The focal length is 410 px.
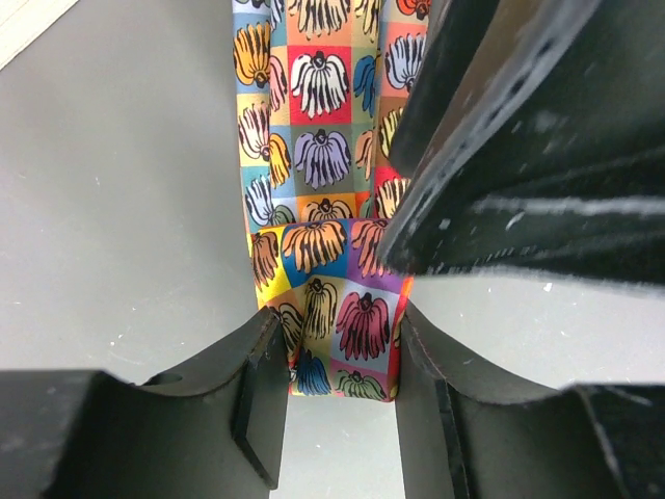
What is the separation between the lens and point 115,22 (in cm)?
12.9

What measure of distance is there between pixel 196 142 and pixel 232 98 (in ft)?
0.06

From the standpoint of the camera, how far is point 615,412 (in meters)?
0.03

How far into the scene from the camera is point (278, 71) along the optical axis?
12.0 cm

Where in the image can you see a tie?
(312,156)

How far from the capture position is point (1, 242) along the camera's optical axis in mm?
144

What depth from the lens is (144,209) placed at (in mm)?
144

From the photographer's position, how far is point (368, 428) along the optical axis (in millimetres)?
168

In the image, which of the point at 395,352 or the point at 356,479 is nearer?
the point at 395,352

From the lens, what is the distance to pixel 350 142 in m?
0.13

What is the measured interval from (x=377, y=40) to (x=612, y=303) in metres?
0.13

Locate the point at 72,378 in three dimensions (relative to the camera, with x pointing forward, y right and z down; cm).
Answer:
(3.4, -2.3, 1.1)

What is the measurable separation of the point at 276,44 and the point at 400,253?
75mm

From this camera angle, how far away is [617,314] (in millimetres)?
159

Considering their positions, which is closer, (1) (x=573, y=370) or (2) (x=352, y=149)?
(2) (x=352, y=149)

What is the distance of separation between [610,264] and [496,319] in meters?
0.09

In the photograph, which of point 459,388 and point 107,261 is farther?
point 107,261

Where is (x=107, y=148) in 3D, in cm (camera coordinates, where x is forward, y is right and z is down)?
(13.8, -7.9, -3.5)
